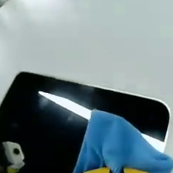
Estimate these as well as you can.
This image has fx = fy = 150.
Input: Compute the norm of the vector from the blue cleaning cloth @ 116,145 to the surface at 84,36.
Output: 173mm
Input: Camera distance of the surface at 84,36?
Output: 229mm
Input: Find the depth of the blue cleaning cloth @ 116,145.
Output: 110mm
Input: Judge whether the surface at 124,91 lies more than 100mm away from the camera. Reply YES or NO.
Output: YES
Input: How much distance separates the camera from the surface at 40,54?
Output: 245mm
Input: Which is closer to the camera if you compare the surface at 144,54 and the surface at 167,132?
Output: The surface at 167,132
Input: Determine the distance from the surface at 167,132 to the surface at 12,76.
Output: 247mm
